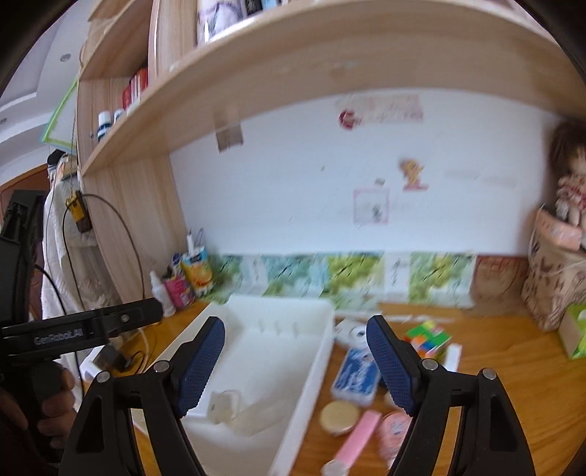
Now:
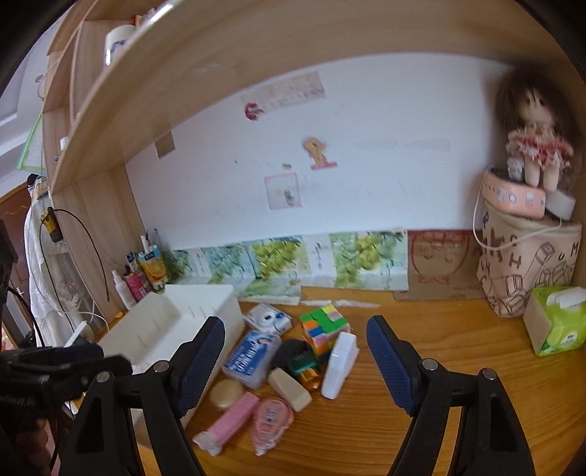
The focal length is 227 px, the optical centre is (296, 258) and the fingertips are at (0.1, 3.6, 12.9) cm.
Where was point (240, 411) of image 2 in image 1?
[364, 431]
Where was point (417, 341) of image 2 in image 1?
[488, 350]
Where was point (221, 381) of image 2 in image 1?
[328, 404]
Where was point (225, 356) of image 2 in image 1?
[320, 375]
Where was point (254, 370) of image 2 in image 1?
[372, 388]
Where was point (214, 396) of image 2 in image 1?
[327, 421]
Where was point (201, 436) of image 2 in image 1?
[331, 465]
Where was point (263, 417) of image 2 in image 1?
[389, 432]
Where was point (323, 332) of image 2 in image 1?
[434, 346]
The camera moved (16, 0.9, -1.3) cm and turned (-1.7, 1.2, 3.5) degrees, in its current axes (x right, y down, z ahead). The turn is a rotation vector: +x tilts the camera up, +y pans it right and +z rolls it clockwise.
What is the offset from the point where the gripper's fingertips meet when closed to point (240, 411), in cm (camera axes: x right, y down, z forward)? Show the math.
In image 1: (364, 431)
Lens distortion: too large to triangulate
Depth ≈ 22.9 cm
Right of the camera ≈ -7.0 cm
Down from the camera ≈ 18.9 cm
From the fingertips = (right, down, depth) - fingertips = (-7.0, 18.9, 22.9) - (0.1, 3.6, 12.9) = (-7.1, 15.3, 10.0) cm
Between the fingers? no
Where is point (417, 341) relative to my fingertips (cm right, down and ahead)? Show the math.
In image 1: (488, 350)
Lens distortion: too large to triangulate
Depth ≈ 28.3 cm
Right of the camera ≈ 17.7 cm
Down from the camera ≈ 12.2 cm
From the fingertips = (right, down, depth) - fingertips = (17.7, 12.2, 28.3) - (0.1, 3.6, 12.9) = (17.6, 8.6, 15.4) cm
Between the fingers? no
